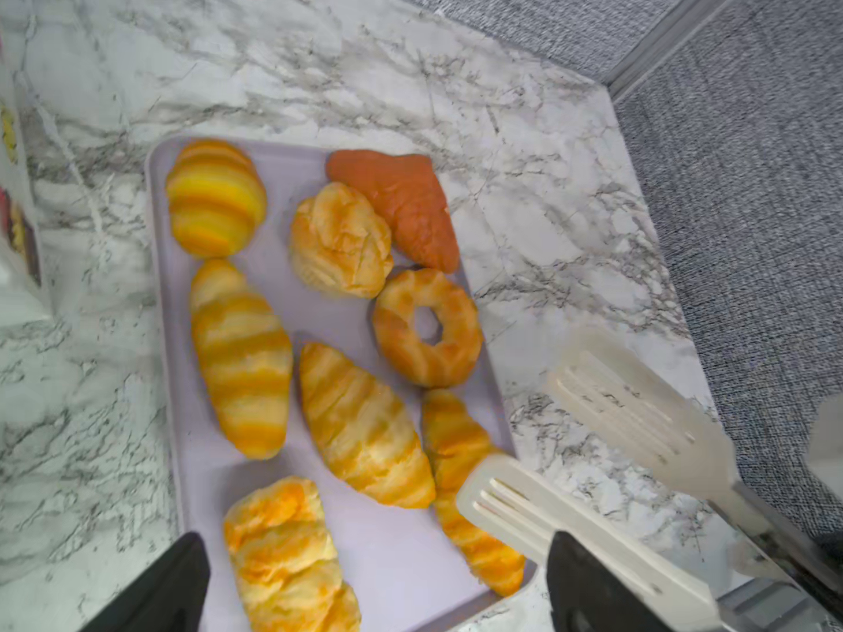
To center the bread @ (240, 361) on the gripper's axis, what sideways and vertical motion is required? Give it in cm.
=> Left: 8.3 centimeters, down: 3.8 centimeters
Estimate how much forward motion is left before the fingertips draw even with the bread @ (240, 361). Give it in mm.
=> 152 millimeters
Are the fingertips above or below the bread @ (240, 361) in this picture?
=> Below
